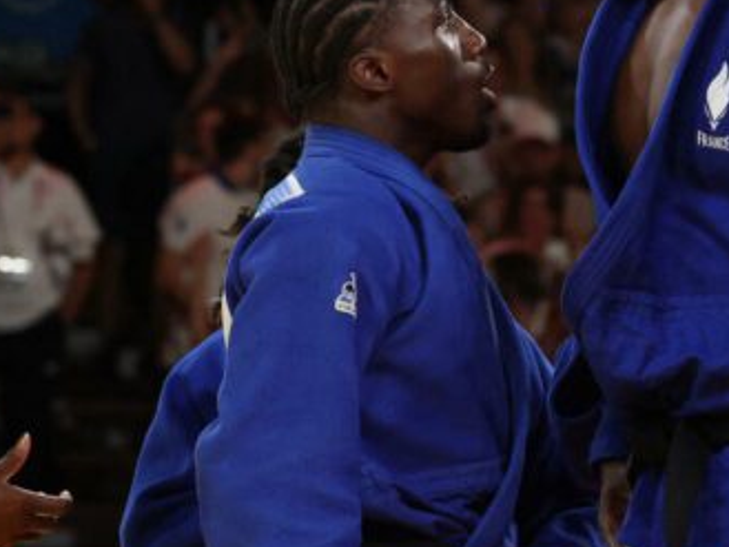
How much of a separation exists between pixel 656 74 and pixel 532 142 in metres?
12.1

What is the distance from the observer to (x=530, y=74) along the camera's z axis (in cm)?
2239

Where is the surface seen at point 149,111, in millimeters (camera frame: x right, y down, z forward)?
(-853, -642, 21853)

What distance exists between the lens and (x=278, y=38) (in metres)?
8.78

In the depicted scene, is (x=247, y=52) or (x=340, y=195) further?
(x=247, y=52)

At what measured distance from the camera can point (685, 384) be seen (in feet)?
25.9

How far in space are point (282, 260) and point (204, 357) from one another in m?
0.88

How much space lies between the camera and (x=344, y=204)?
8112 mm

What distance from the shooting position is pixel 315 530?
25.4 ft

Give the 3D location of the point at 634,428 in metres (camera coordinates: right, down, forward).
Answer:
(0.40, 0.23, 8.19)

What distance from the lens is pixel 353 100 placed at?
28.0ft

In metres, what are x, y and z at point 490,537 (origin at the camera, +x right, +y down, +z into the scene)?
(0.19, 0.40, 8.26)

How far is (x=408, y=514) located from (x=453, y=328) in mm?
322

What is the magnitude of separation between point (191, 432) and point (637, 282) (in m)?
0.98

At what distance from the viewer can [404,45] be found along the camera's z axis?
8.54 meters

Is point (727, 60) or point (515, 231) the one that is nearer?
point (727, 60)

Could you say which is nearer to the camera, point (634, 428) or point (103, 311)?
point (634, 428)

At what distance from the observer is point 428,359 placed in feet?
26.8

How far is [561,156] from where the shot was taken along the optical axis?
828 inches

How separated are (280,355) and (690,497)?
2.06ft

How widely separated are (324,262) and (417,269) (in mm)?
306
